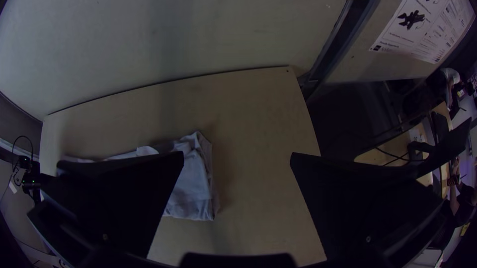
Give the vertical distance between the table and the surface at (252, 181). around 0 mm
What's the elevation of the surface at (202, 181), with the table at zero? around 19 mm
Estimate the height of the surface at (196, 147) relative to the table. around 17 mm
